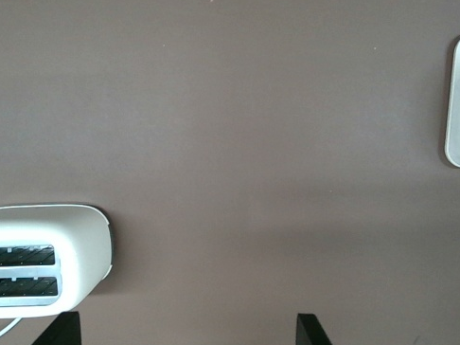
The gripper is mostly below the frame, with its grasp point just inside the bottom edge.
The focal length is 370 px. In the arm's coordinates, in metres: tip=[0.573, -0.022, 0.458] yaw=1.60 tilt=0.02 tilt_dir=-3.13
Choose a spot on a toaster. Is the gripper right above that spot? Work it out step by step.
Toaster: pixel (8, 259)
Spot straight below the gripper: (205, 214)
Gap right in the picture: about -0.267 m
Gap up in the picture: about -0.043 m
Picture right, in the arm's axes = (cos(yaw), sin(yaw)) = (cos(1.60), sin(1.60)) = (-0.029, 1.000)
Picture up, in the arm's axes = (-sin(yaw), cos(yaw)) = (-1.000, -0.029)
Move = gap right * picture right + gap up * picture up = -0.267 * (-0.029, 1.000) + (-0.043) * (-1.000, -0.029) = (0.051, -0.266) m
Target = tip + move = (0.573, -0.022) + (0.051, -0.266) = (0.624, -0.288) m
Length of the move = sqrt(0.051^2 + (-0.266)^2) = 0.271 m
Lined up (within 0.02 m)? 0.271 >= 0.02, so no
